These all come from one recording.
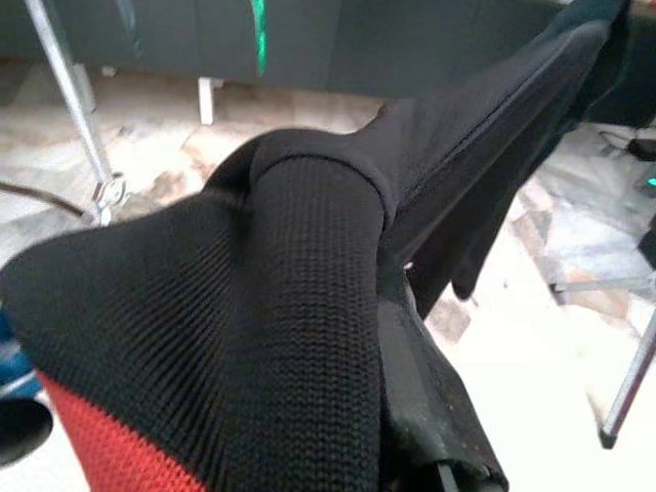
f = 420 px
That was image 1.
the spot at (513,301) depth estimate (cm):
109.0
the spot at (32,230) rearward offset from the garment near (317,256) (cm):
95.9
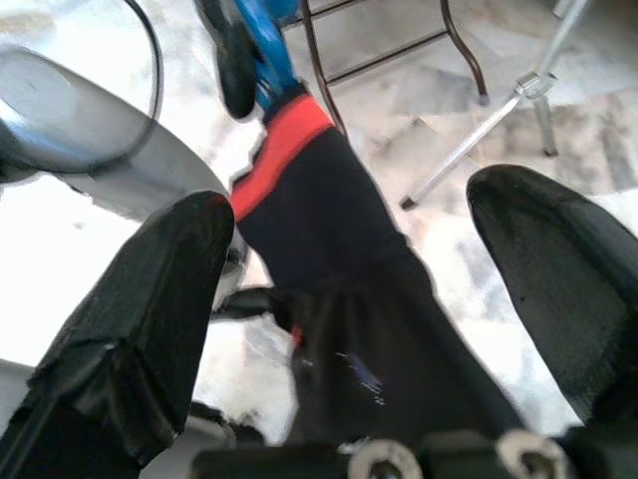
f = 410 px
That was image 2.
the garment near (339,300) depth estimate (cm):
21.8
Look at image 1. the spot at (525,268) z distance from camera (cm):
117.6
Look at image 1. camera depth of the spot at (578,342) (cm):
103.4
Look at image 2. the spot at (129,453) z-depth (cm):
6.5
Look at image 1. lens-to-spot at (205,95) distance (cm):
131.2
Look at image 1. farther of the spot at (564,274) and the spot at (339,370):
spot at (564,274)
